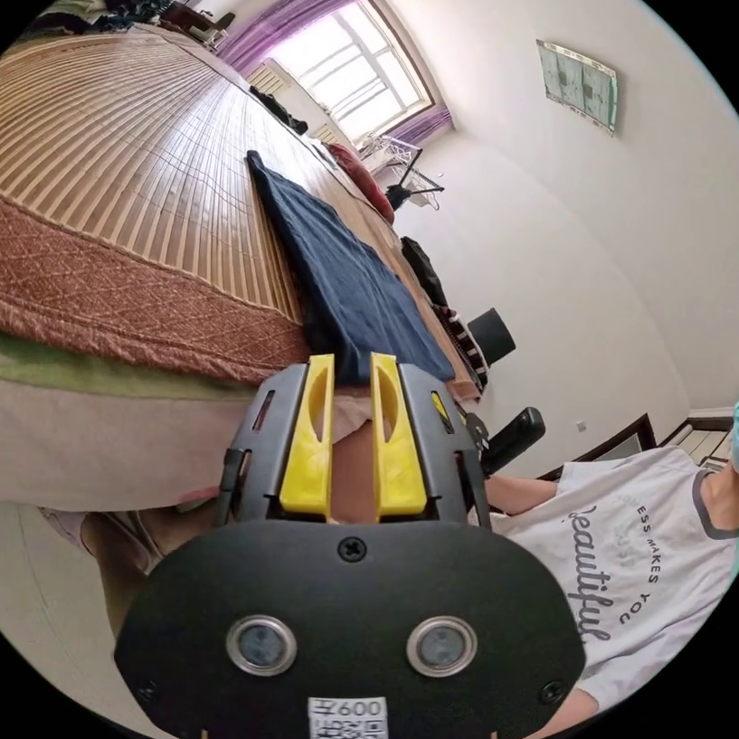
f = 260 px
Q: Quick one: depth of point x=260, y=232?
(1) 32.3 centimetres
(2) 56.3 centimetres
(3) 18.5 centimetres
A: (1)
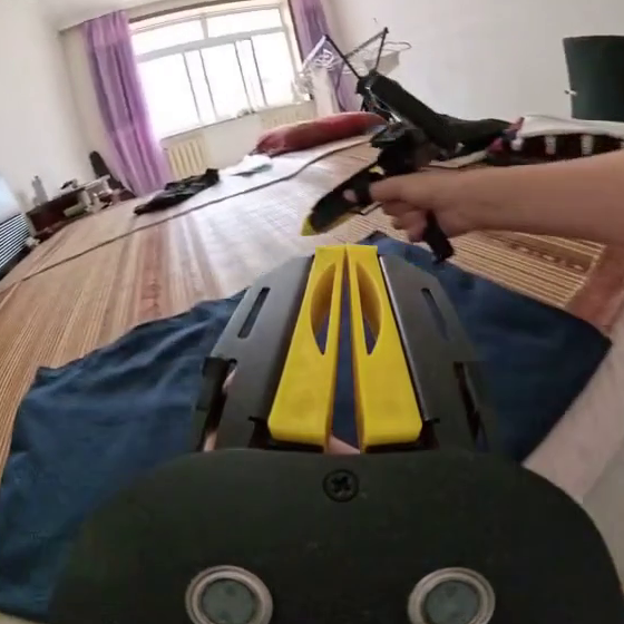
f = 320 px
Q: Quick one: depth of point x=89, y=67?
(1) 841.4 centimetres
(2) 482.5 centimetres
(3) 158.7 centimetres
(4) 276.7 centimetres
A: (4)
